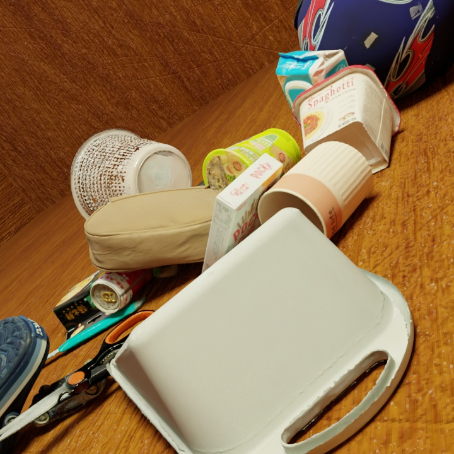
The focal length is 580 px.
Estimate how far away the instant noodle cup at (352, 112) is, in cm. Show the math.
Edge pixels: (293, 116), (400, 116)
Physical size ≈ 13.5 cm
Size in the image = 400 - 293 = 107 px
Distance from the camera = focal length · physical size / size in the image = 580 · 13.5 / 107 = 73.2 cm
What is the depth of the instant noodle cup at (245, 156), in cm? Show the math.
Edge pixels: (202, 173), (298, 144)
Physical size ≈ 15.0 cm
Size in the image = √((298 - 202)² + (173 - 144)²) = 100 px
Distance from the camera = focal length · physical size / size in the image = 580 · 15.0 / 100 = 87.0 cm
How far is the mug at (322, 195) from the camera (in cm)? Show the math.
Edge pixels: (263, 223), (348, 144)
Physical size ≈ 12.8 cm
Size in the image = √((348 - 263)² + (223 - 144)²) = 116 px
Distance from the camera = focal length · physical size / size in the image = 580 · 12.8 / 116 = 64.0 cm
